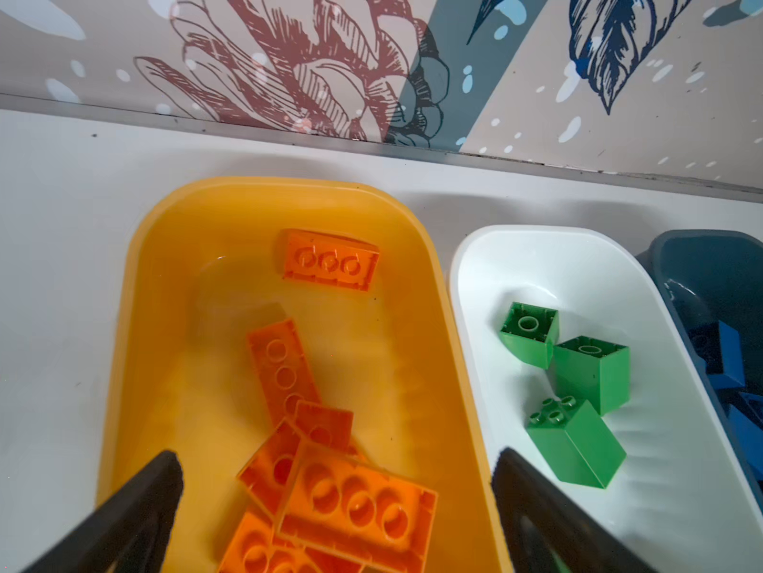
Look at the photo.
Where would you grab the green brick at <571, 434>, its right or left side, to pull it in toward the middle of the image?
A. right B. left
B.
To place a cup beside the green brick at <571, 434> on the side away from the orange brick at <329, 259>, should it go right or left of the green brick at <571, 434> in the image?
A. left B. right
B.
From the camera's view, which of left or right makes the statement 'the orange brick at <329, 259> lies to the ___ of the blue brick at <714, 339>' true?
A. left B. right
A.
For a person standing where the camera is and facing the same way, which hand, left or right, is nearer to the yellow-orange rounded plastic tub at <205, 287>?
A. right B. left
B.
